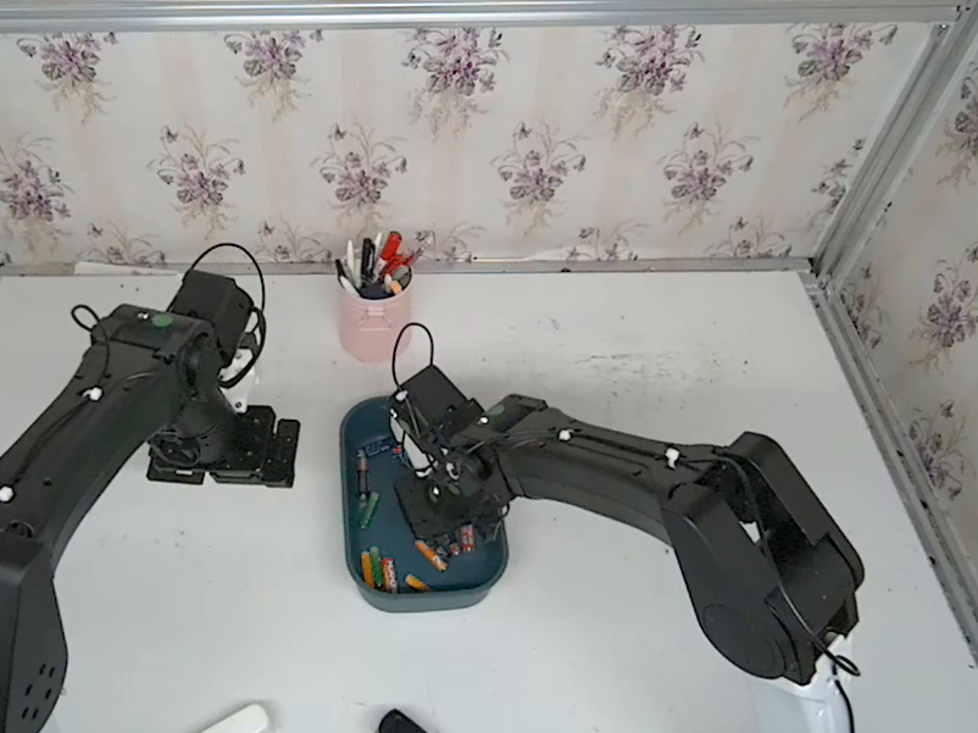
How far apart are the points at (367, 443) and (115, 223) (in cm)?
48.2
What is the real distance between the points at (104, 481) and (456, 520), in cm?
41.5
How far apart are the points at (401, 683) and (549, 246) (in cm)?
64.8
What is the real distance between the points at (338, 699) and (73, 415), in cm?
45.0
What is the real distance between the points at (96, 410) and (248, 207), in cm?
67.4
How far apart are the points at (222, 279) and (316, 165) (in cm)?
46.1
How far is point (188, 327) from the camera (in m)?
0.643
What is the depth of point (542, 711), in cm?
85.3
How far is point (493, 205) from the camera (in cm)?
120.4
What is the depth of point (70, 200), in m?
1.182
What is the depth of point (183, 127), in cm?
110.6
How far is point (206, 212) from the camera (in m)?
1.206
